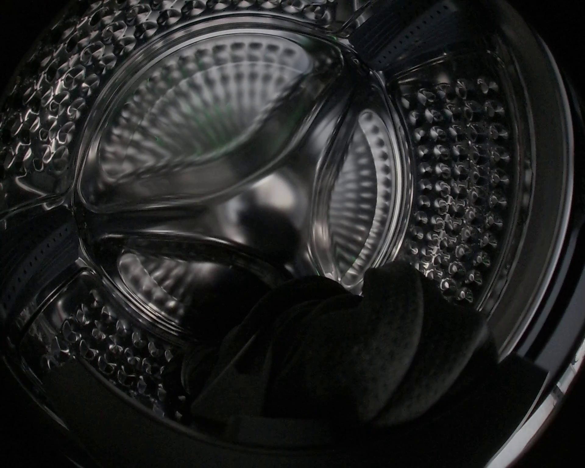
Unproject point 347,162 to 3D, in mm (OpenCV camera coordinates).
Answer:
(66, -86, 176)

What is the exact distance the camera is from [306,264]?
0.626ft

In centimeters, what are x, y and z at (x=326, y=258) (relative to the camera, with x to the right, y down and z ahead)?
(4.5, 3.3, 20.6)

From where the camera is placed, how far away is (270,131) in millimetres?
127

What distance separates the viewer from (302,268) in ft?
0.623

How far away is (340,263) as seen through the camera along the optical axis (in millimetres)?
231

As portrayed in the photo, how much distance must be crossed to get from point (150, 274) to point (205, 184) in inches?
5.14

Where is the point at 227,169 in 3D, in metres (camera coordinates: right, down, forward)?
(-0.057, -0.056, 0.127)

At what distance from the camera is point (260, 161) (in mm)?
130

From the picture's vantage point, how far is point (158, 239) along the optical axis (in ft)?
0.453

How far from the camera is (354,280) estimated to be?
0.264 m

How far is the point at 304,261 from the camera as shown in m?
0.187

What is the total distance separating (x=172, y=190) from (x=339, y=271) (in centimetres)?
23.8

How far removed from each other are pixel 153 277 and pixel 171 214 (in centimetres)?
8.4

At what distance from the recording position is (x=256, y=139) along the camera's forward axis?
127 mm
